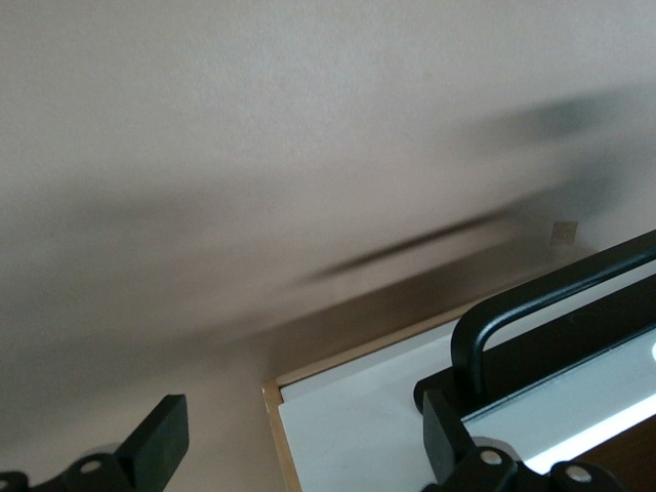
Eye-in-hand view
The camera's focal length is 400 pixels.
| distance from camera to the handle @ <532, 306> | 18.9 centimetres. |
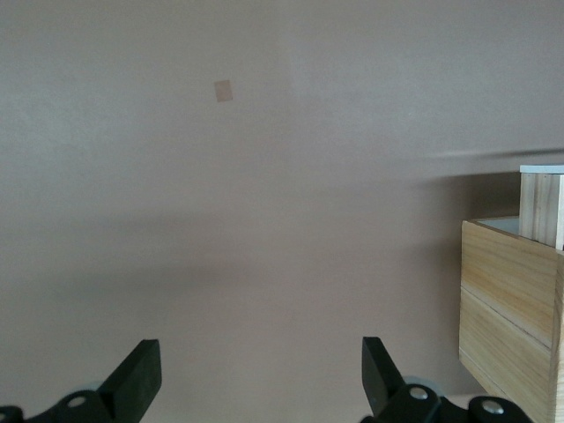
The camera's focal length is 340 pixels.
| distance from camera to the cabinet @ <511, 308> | 45.1 centimetres. |
